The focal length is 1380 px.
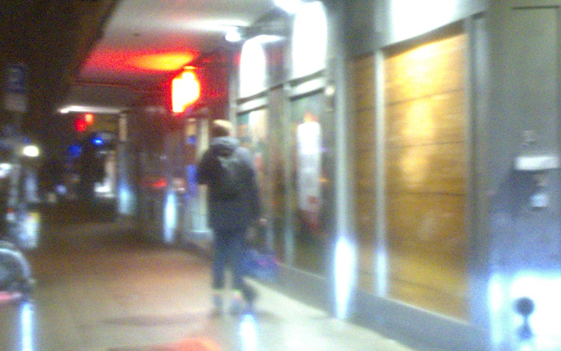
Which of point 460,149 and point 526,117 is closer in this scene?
point 526,117

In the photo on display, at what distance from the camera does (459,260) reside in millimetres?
10159

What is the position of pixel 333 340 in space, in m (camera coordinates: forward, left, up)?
(12.06, -0.46, -1.43)

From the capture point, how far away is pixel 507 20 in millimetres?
9132

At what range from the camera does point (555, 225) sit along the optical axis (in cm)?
907

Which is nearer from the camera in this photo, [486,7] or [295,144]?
[486,7]

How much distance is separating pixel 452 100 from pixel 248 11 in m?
6.87

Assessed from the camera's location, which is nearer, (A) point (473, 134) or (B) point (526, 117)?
(B) point (526, 117)

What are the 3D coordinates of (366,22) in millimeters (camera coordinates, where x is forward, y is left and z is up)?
(12656, -779, 1384)

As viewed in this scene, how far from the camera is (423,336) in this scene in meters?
10.9

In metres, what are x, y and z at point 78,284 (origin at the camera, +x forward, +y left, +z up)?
(17.64, 2.59, -1.38)

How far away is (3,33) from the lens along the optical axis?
19.5 meters

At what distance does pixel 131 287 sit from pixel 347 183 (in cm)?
623

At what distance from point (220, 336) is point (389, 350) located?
1826 mm

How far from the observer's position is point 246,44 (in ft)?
66.9

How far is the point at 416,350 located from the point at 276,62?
262 inches

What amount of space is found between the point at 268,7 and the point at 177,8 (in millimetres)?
1187

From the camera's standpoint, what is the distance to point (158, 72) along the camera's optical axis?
2653cm

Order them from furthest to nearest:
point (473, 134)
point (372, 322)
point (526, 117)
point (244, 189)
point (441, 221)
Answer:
point (244, 189) > point (372, 322) > point (441, 221) > point (473, 134) > point (526, 117)

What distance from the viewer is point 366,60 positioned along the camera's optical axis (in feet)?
41.8

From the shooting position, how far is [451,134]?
33.4ft

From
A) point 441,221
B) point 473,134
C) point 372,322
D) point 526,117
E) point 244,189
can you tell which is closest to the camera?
point 526,117

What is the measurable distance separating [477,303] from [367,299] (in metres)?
3.29
